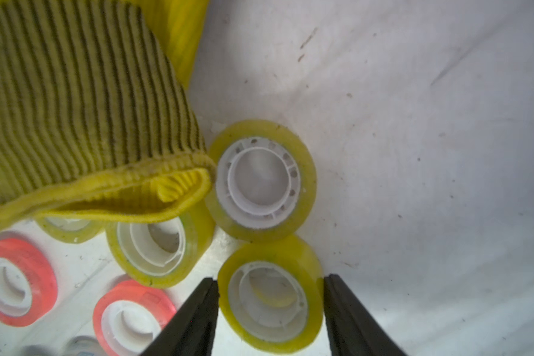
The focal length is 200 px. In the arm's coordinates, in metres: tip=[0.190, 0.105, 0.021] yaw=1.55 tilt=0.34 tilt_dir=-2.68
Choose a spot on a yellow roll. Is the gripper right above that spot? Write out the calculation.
Yellow roll: at (271, 322)
Where the gripper would land: (273, 272)
Gap right in the image ≈ 0.000 m
Gap up in the image ≈ -0.017 m
Image right, in the arm's axes = (cos(yaw), sin(yaw)) = (cos(1.55), sin(1.55)) = (0.021, 1.000)
Image up, in the arm's axes = (-sin(yaw), cos(yaw)) = (-1.000, 0.021)
Move = gap right × image right + gap up × image up = 0.000 × (0.021, 1.000) + (-0.017) × (-1.000, 0.021) = (0.017, 0.000) m
New position = tip + move = (0.190, 0.105) + (0.017, 0.000) = (0.207, 0.105) m
Distance to move = √(0.017² + 0.000²) = 0.017 m
Lined up (within 0.02 m)? 0.017 < 0.02, so yes
